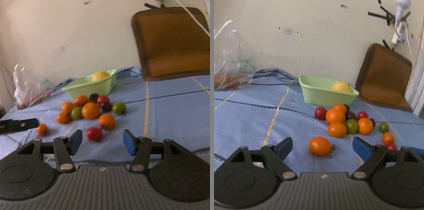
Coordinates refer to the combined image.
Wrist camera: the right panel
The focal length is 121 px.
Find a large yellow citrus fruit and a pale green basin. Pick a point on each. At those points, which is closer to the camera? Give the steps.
Large yellow citrus fruit: at (340, 87), depth ≈ 34.6 cm
Pale green basin: at (321, 97), depth ≈ 30.7 cm
Compare the depths: 30.7 < 34.6
Closer: pale green basin
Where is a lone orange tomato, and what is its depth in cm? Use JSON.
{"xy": [320, 145], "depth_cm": 16.5}
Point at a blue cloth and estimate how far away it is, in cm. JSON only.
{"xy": [240, 116], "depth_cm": 20.1}
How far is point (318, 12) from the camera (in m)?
0.359
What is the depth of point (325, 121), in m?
0.259
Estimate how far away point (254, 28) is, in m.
0.330
